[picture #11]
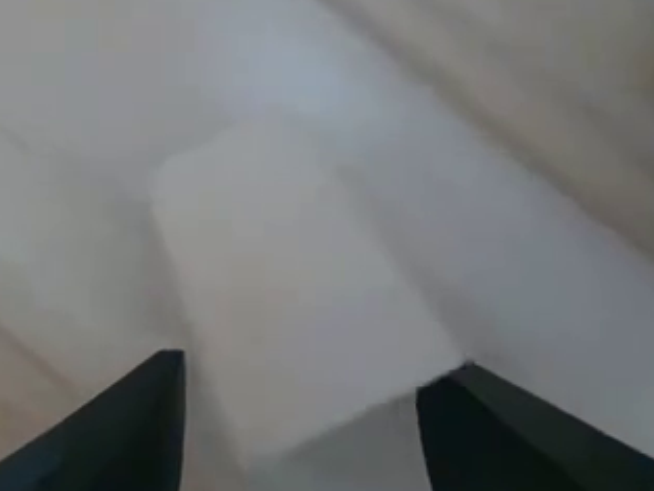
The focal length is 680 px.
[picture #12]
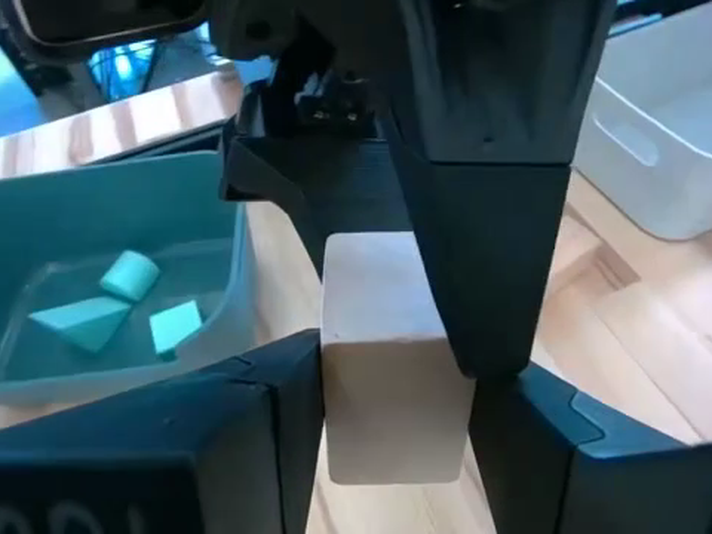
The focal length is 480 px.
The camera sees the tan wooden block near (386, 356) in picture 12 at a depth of 9.0 cm.
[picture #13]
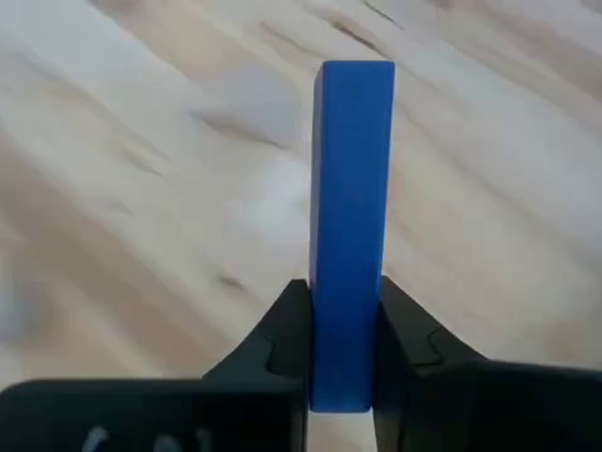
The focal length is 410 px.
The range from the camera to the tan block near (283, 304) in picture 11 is 11.2 cm.
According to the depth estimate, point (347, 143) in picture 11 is 11.7 cm from the camera.
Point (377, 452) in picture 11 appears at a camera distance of 11.5 cm.
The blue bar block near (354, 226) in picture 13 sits 8.6 cm from the camera.
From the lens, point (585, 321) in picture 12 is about 30.5 cm away.
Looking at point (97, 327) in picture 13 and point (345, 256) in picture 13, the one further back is point (97, 327) in picture 13.
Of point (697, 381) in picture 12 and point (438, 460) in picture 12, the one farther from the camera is point (697, 381) in picture 12.
